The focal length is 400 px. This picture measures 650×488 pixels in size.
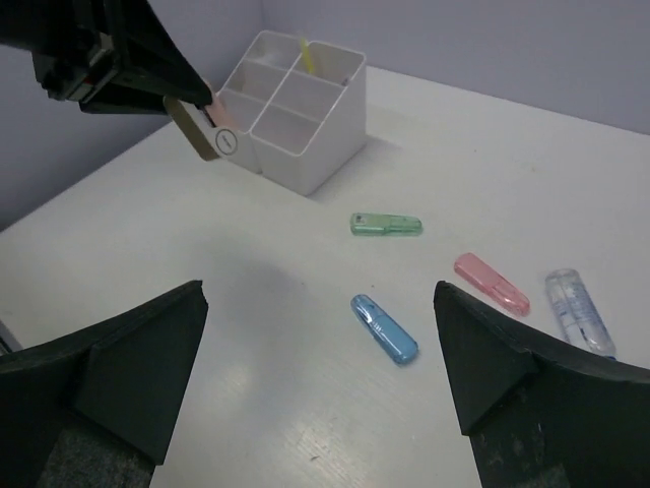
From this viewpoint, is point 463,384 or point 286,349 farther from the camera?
point 286,349

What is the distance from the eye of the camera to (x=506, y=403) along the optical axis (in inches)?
3.43

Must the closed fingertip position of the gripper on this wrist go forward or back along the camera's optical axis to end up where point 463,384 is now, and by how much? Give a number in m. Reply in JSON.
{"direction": "back", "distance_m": 0.034}

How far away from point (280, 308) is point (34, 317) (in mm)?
294

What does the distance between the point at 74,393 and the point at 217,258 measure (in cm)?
42.1

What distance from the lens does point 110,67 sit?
0.803 feet

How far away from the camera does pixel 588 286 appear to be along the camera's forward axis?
0.406 metres

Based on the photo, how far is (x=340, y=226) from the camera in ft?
1.640

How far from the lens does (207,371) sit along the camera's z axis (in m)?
0.392

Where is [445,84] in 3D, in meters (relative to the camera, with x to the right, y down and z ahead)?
(0.195, -0.272, 0.692)

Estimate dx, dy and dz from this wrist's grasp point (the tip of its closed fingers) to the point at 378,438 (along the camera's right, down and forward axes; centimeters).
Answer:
(4.3, 14.8, 18.6)

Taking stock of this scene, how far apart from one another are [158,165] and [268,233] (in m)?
0.256

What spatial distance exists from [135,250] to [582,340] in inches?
20.08

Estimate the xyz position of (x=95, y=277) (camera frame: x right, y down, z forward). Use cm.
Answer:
(-29.5, 4.4, 49.0)

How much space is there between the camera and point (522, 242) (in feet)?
1.479

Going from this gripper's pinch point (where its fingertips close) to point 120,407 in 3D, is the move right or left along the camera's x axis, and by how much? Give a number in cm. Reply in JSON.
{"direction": "left", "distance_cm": 4.4}

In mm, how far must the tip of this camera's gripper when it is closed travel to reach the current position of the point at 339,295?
287

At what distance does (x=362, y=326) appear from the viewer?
15.97 inches

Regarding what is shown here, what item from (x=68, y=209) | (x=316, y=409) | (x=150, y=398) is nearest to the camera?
(x=150, y=398)

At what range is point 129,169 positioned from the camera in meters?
0.630

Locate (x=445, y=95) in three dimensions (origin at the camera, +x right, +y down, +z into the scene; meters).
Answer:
(0.188, -0.246, 0.669)

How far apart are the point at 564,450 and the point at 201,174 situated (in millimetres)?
601

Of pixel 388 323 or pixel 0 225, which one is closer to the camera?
pixel 388 323

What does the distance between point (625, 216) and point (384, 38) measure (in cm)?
48.4

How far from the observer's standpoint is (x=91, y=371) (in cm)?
8.1

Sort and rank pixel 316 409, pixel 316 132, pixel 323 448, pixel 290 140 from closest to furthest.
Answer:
pixel 323 448 < pixel 316 409 < pixel 316 132 < pixel 290 140

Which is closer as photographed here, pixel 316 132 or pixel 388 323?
pixel 388 323
